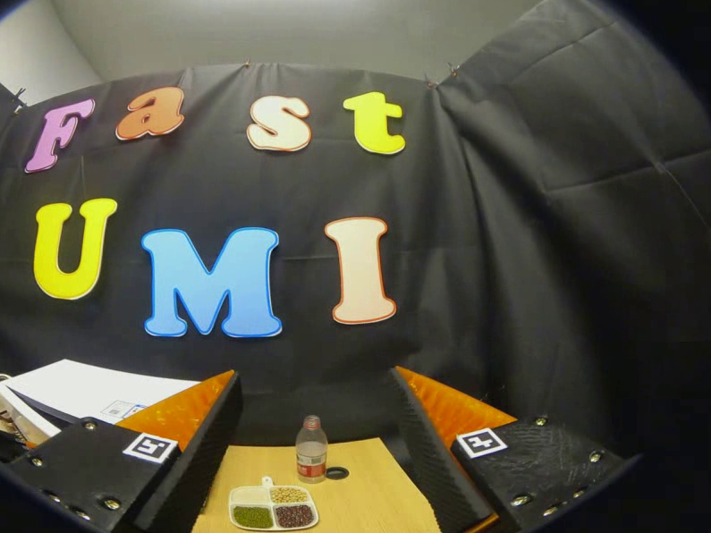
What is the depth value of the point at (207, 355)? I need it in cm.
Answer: 59.7 cm.
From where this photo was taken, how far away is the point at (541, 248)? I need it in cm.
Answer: 58.9 cm or so.
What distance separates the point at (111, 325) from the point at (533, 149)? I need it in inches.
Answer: roughly 46.4 in
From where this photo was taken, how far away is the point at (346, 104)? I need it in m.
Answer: Around 0.761 m.
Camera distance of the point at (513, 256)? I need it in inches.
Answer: Roughly 25.7 in from the viewpoint.
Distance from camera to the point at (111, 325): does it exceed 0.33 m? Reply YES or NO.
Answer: YES
